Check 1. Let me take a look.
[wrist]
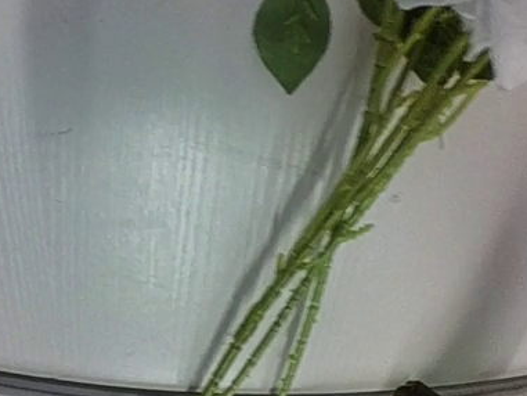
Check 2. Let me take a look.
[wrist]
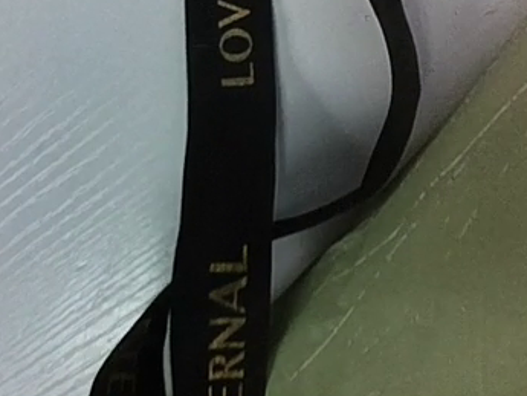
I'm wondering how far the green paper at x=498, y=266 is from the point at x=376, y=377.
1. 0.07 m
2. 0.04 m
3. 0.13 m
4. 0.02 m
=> 2
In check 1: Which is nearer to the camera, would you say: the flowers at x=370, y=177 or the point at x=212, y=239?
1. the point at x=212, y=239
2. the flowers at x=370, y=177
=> 2
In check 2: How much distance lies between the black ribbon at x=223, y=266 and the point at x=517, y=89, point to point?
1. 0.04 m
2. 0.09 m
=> 2
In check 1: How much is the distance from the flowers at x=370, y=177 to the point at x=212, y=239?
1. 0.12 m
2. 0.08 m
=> 2
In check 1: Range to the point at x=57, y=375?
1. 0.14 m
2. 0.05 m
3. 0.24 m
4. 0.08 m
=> 3
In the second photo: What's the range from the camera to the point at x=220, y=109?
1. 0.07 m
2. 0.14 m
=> 2
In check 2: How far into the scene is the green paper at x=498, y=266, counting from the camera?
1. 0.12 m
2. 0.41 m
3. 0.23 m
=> 1
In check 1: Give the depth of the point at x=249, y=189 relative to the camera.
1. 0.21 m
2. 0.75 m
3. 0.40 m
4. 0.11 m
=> 1
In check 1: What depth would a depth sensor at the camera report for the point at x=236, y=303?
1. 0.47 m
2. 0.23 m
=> 2
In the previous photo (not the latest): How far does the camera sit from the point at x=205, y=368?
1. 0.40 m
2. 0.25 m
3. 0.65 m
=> 2
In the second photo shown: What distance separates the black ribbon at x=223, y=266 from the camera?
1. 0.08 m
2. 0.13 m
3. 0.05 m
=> 2
